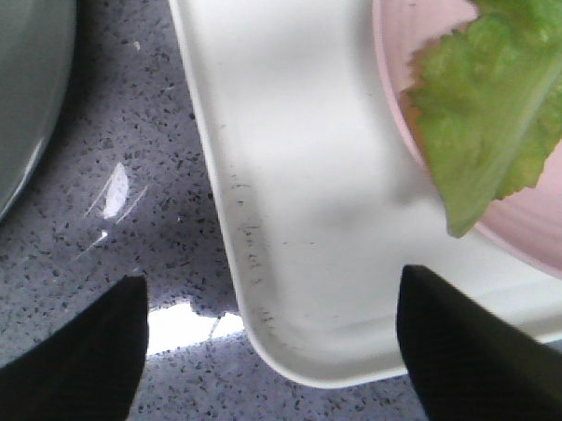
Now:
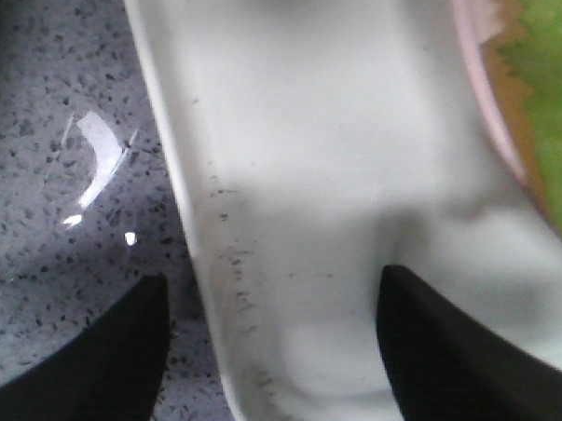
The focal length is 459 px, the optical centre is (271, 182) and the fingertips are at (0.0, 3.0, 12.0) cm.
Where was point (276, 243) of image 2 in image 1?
[275, 221]
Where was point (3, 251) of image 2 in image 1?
[85, 228]
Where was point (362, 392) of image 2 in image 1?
[335, 326]
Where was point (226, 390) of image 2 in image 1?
[245, 323]
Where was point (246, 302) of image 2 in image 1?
[254, 261]
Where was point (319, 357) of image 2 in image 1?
[305, 301]
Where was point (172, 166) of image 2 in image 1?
[209, 165]
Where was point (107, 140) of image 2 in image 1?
[163, 152]
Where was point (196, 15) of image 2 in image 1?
[225, 72]
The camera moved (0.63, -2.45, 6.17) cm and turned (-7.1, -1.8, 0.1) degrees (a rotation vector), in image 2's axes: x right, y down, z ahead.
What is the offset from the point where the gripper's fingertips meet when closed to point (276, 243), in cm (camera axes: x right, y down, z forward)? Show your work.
In image 1: (275, 221)
Lens distortion: small
Without the rotation = (275, 221) rotated by (7.1, 1.8, -0.1) degrees = (289, 164)
Parallax in y = 164 - 243 = -79 px
Pixels from centre = 164 - 182 = -18 px
Depth = (focal length * move down - pixels from centre * move ahead) / parallax = (459 * (-2.45) - (-18) * 6.17) / (-79) = (-1124.55 - (-111.06)) / (-79) = -1013.49 / (-79) = 12.8 cm
Right of the camera = (x - centre x) * depth / focal length = (276 - 271) * 12.8 / 459 = 0.1 cm
Down from the camera = (y - centre y) * depth / focal length = (243 - 182) * 12.8 / 459 = 1.7 cm
From the fingertips = (right, down, depth) - fingertips = (0.1, 1.7, 12.8) - (0.0, 3.0, 12.0) = (0.1, -1.3, 0.8) cm
Between the fingers? maybe
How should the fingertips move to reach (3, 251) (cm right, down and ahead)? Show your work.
In image 1: (85, 228)
Lens distortion: small
Without the rotation = (85, 228) rotated by (7.1, 1.8, -0.1) degrees = (102, 171)
Parallax in x = 102 - 3 = 99 px
Pixels from centre = 102 - 271 = -169 px
Depth = (focal length * move right - pixels from centre * move ahead) / parallax = (459 * 0.63 - (-169) * 6.17) / 99 = (289.17 - (-1042.73)) / 99 = 1331.9 / 99 = 13.5 cm
Right of the camera = (x - centre x) * depth / focal length = (3 - 271) * 13.5 / 459 = -7.9 cm
Down from the camera = (y - centre y) * depth / focal length = (251 - 182) * 13.5 / 459 = 2.0 cm
From the fingertips = (right, down, depth) - fingertips = (-7.9, 2.0, 13.5) - (0.0, 3.0, 12.0) = (-7.9, -1.0, 1.5) cm
Between the fingers? no
